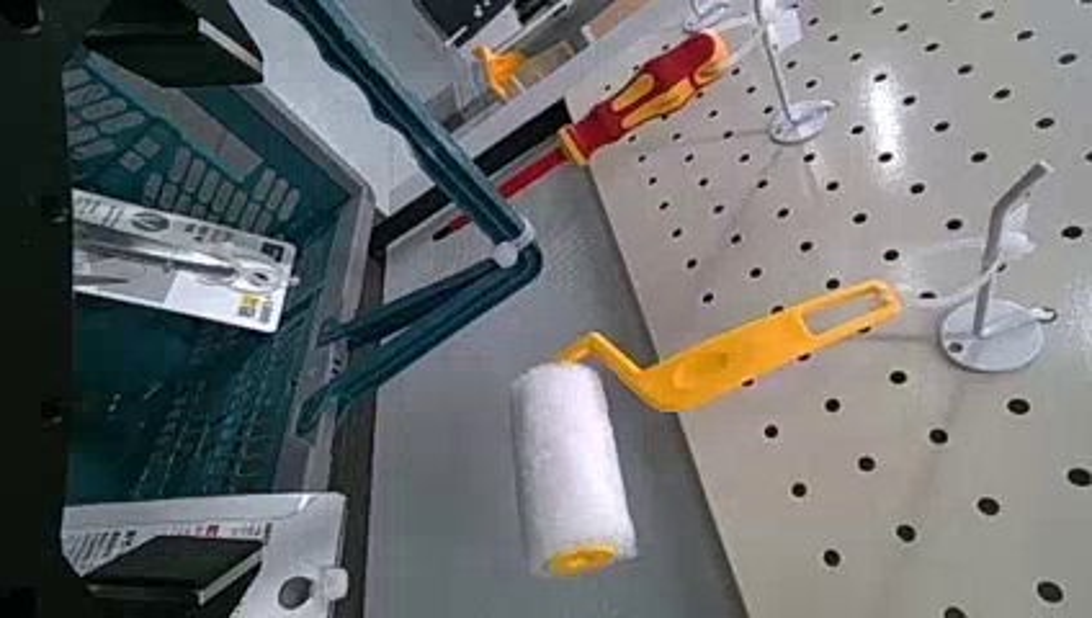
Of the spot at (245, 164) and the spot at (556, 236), the spot at (556, 236) is lower.
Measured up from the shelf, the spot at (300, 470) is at 16.5 centimeters.
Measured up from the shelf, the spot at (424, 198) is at 2.4 centimeters.
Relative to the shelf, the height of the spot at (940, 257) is 2.7 centimeters.
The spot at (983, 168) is 2.7 centimeters above the shelf.
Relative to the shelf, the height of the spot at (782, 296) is 2.8 centimeters.
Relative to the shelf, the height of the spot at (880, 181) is 2.7 centimeters.
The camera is 28.6 centimeters above the shelf.
